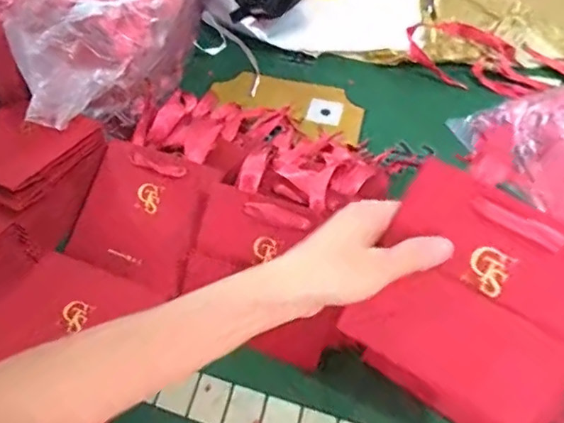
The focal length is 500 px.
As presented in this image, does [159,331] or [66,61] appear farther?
[66,61]

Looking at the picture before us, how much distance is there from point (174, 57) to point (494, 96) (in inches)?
17.07

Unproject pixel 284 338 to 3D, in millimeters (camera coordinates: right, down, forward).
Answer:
(-1, 115, 474)

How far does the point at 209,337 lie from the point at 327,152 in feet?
0.884

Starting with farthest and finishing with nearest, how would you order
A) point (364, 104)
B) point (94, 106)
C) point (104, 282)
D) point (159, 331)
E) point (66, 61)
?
point (364, 104), point (94, 106), point (104, 282), point (66, 61), point (159, 331)

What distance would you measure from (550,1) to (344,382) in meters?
0.666

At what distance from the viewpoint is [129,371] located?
316 millimetres

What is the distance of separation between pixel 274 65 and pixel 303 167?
255 millimetres

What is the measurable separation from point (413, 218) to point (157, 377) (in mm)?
206

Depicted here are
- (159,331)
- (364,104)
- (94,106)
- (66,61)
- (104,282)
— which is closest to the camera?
(159,331)

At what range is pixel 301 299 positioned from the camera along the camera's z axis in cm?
33.1

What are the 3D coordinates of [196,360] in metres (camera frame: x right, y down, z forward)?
(-0.057, 0.096, 0.328)

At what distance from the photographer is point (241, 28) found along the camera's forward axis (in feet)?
2.311

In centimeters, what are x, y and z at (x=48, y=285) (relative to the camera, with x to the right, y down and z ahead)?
(-23.6, 7.5, 48.1)

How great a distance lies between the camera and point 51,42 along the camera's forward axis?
45.0 centimetres

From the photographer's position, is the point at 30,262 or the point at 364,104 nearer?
the point at 30,262

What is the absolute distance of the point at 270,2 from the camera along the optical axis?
71.8cm

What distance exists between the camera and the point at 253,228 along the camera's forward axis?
1.539 ft

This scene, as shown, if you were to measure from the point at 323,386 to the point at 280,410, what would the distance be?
0.045m

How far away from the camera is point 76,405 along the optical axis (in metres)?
0.307

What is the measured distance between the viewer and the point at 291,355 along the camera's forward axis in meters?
0.474

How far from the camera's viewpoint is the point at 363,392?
46.9cm
